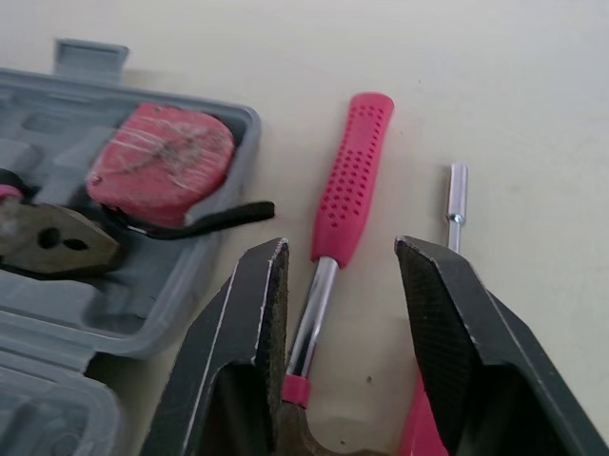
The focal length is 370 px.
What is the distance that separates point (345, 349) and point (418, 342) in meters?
0.054

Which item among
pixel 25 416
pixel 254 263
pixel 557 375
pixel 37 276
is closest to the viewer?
pixel 557 375

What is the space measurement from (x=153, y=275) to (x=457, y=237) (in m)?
0.126

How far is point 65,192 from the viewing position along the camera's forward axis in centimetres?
15.5

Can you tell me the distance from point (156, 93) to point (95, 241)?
8.8 centimetres

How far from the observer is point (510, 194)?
17.7 centimetres

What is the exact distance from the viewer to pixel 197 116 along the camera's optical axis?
0.573 ft

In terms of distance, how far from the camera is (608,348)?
134 millimetres

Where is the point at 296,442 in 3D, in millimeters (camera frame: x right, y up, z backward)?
(-3, -64, -109)

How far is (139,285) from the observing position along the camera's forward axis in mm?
139

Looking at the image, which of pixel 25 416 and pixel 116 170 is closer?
pixel 25 416

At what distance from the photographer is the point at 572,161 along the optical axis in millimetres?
190

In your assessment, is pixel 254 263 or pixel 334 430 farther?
pixel 334 430

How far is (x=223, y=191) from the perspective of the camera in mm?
151

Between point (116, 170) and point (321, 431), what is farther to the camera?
point (116, 170)

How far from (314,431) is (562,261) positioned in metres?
0.124

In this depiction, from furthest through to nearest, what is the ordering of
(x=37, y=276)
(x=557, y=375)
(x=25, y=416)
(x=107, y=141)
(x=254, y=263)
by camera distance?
1. (x=107, y=141)
2. (x=37, y=276)
3. (x=25, y=416)
4. (x=254, y=263)
5. (x=557, y=375)

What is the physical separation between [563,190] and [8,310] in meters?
0.236

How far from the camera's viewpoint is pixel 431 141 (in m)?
0.198

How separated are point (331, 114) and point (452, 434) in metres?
0.174

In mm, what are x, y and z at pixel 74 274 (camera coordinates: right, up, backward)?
(-84, -16, -134)

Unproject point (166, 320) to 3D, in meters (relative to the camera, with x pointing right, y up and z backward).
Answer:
(-0.045, -0.029, -0.118)

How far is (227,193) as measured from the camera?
15.1cm
